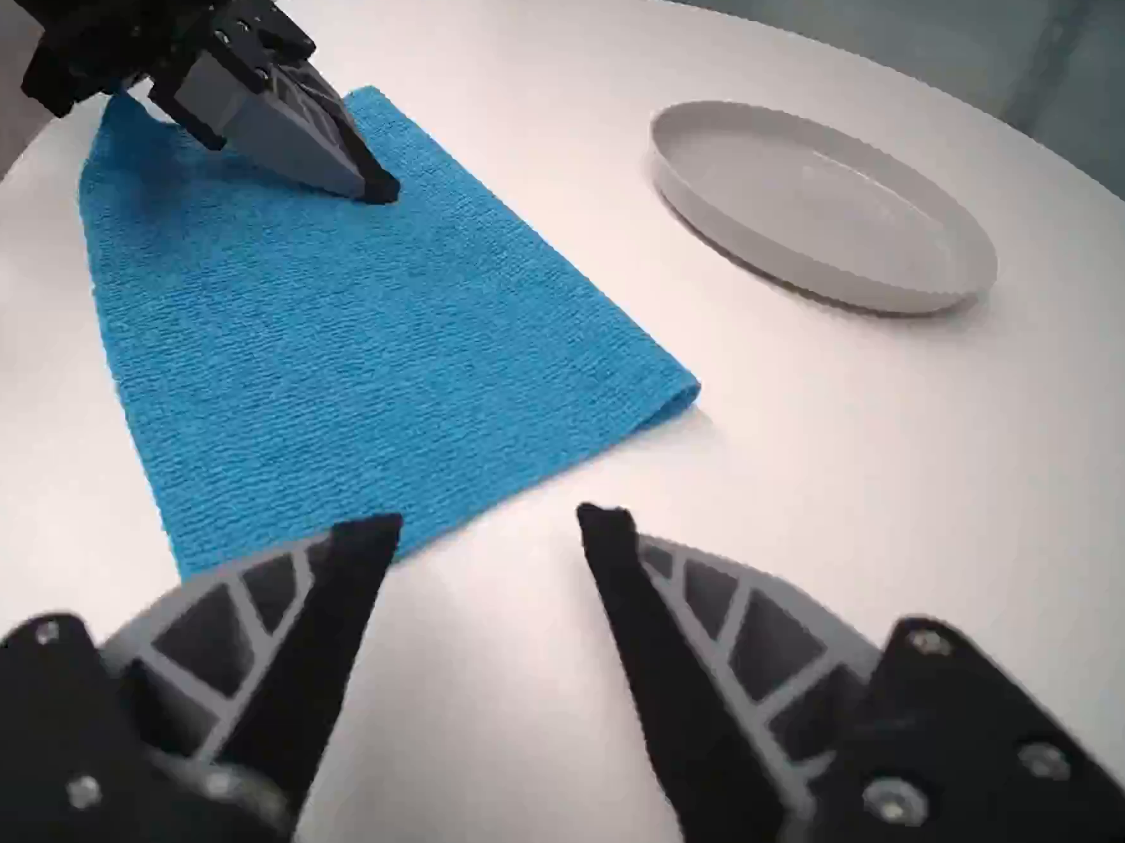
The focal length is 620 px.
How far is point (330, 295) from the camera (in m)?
0.206
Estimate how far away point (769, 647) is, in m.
0.079
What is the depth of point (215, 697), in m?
0.065
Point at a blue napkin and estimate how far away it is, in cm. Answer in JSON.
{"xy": [319, 357], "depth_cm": 18.6}
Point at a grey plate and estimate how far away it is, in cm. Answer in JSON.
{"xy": [800, 199], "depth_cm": 32.2}
